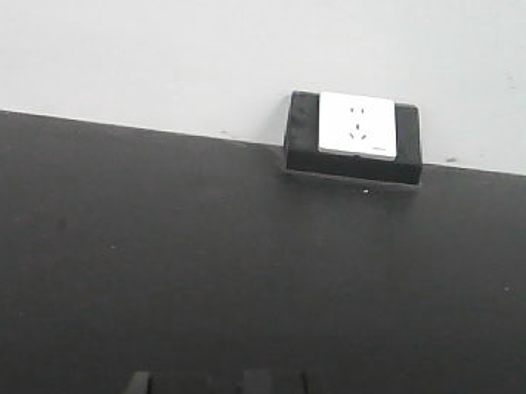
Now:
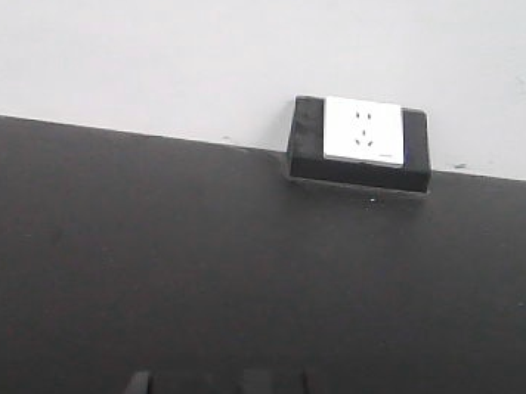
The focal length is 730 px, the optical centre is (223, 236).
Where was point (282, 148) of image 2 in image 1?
[279, 142]
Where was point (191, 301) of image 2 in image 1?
[191, 286]
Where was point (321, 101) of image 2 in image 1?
[316, 96]
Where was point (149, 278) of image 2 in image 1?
[152, 264]
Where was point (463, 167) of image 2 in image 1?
[453, 160]
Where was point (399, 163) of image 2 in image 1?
[392, 155]
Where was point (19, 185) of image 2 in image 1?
[25, 177]
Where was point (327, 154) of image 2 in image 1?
[322, 147]
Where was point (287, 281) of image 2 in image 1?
[283, 267]
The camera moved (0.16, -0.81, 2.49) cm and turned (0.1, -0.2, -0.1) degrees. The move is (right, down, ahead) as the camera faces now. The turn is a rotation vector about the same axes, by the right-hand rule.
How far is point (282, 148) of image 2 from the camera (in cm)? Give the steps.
Match in image 1: (279, 142)
Lens distortion: small
Without the rotation = (279, 142) rotated by (-0.1, 0.2, 0.1) degrees = (282, 143)
Disparity in y = 143 - 148 = -5 px, too small to triangulate
Estimated depth ≈ 85.8 cm
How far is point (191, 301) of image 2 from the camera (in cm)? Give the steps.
Match in image 1: (191, 286)
Lens distortion: small
Without the rotation = (191, 286) rotated by (-0.1, 0.2, 0.1) degrees = (193, 287)
Disparity in y = 287 - 301 = -14 px
Pixels from centre = 287 - 236 = 51 px
Depth = (focal length * move down - pixels from centre * move ahead) / disparity = (730 * (-0.81) - 51 * 2.49) / (-14) = (-591.3 - 126.99) / (-14) = -718.29 / (-14) = 51.3 cm
